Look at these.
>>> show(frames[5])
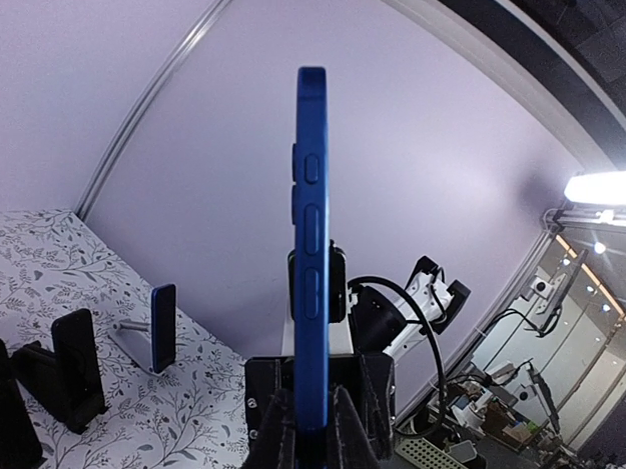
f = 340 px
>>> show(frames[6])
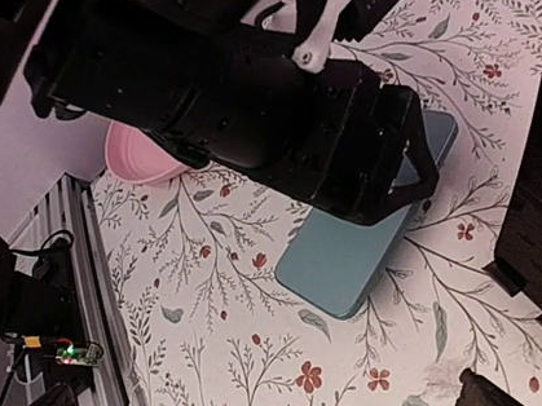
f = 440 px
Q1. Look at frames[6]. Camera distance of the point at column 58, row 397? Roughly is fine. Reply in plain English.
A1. It's roughly 9 cm from the lens.

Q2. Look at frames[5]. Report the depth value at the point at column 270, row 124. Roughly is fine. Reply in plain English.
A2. It's roughly 76 cm from the lens.

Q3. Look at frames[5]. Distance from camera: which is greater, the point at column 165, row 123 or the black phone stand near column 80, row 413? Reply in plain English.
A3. The point at column 165, row 123 is further.

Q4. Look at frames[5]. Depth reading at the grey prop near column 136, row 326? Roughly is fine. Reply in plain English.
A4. That's 53 cm.

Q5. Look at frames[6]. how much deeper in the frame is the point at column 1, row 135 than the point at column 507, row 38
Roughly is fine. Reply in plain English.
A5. The point at column 1, row 135 sits 21 cm further back.

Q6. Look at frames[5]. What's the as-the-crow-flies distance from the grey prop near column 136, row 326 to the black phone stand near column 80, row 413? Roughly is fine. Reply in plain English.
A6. 23 cm

